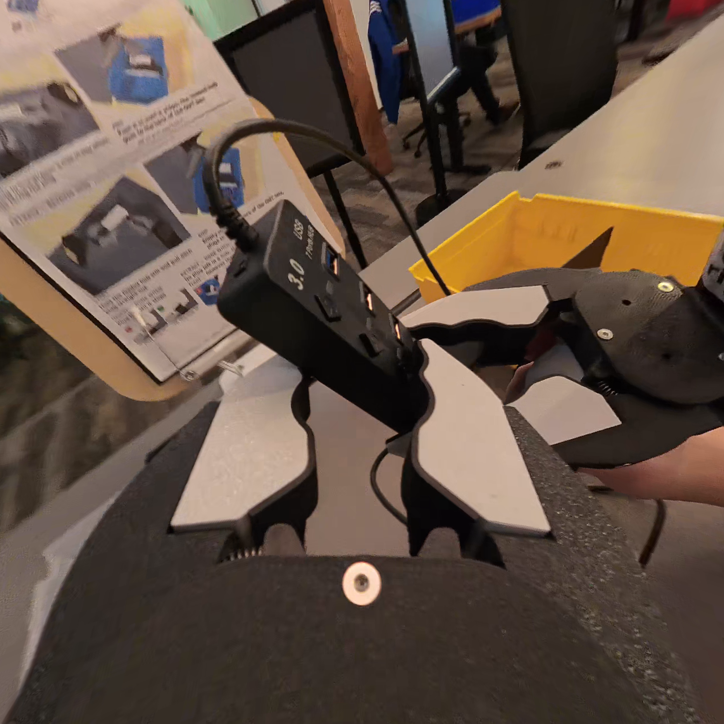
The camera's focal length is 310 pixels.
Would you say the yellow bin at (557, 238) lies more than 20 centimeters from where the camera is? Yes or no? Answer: Yes
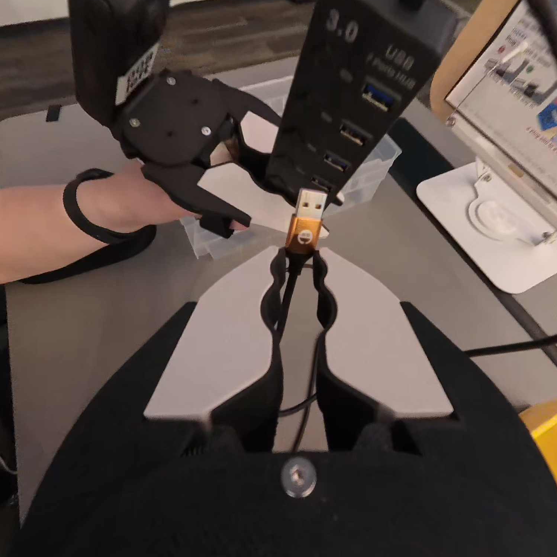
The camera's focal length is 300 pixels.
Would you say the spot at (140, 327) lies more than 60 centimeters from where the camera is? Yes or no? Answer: No
